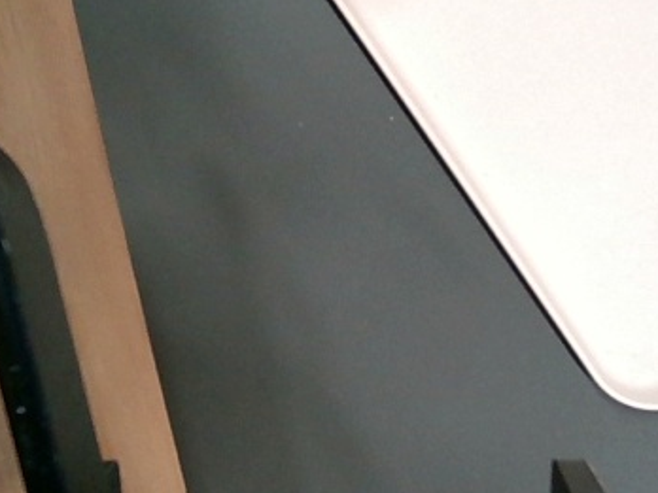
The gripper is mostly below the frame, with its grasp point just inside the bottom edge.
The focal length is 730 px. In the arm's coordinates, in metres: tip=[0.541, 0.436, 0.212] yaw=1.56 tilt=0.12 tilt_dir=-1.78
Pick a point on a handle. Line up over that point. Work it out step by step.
Handle: at (6, 297)
Where the gripper would land: (410, 279)
Error right in the picture: about -0.041 m
Error up in the picture: about 0.048 m, after correcting for the viewing angle (in raw pixels, the point is below the landing spot)
Picture right, in the arm's axes = (cos(yaw), sin(yaw)) = (cos(1.56), sin(1.56)) = (0.011, 1.000)
Picture up, in the arm's axes = (-sin(yaw), cos(yaw)) = (-1.000, 0.011)
Move = error right * picture right + error up * picture up = -0.041 * (0.011, 1.000) + 0.048 * (-1.000, 0.011) = (-0.048, -0.040) m
Goal = tip + move = (0.541, 0.436) + (-0.048, -0.040) = (0.493, 0.396) m
Length of the move = sqrt((-0.048)^2 + (-0.040)^2) = 0.062 m
Lined up before the move (within 0.02 m)? 0.062 >= 0.02, so no
